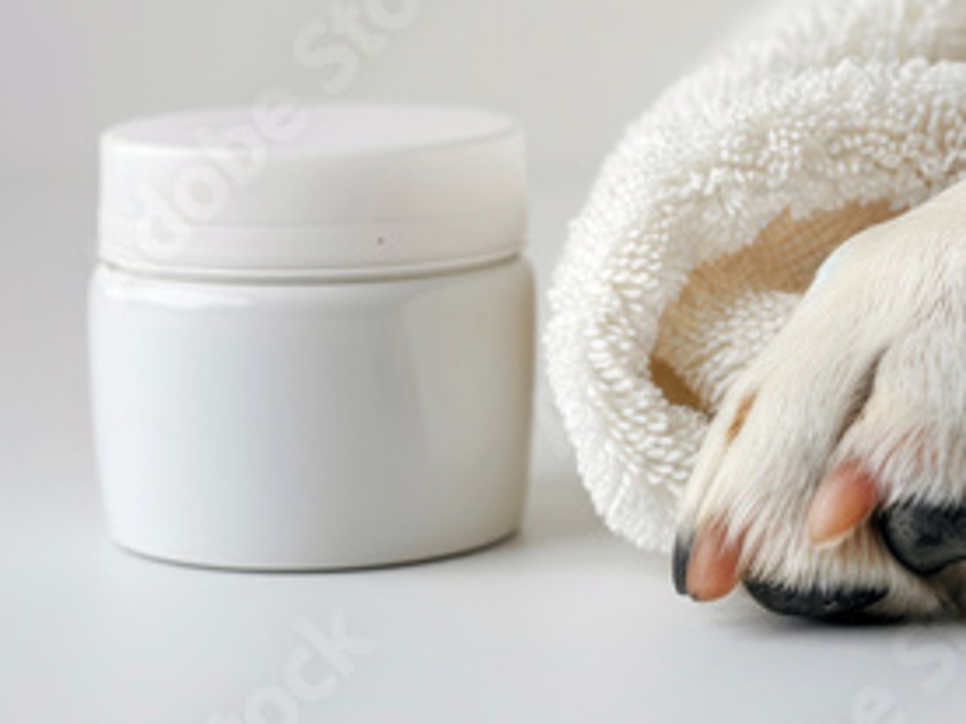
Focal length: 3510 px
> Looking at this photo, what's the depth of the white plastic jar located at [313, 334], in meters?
Around 0.518 m.
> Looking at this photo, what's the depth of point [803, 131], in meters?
Around 0.531 m.
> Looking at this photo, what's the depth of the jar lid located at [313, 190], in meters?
Around 0.515 m.
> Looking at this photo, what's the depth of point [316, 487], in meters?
Around 0.523 m.
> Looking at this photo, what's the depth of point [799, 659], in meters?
Around 0.484 m.
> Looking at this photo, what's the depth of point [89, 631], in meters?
Around 0.504 m.
